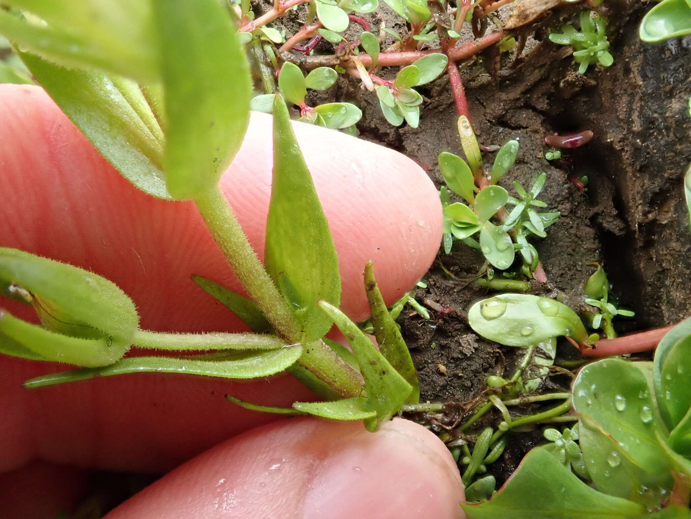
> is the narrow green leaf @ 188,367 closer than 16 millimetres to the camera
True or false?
False.
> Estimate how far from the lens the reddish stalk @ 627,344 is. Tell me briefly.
The z-distance from the camera to the reddish stalk @ 627,344 is 57 millimetres.
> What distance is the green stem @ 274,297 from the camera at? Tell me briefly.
Along the camera's viewing axis, the green stem @ 274,297 is 43 millimetres out.
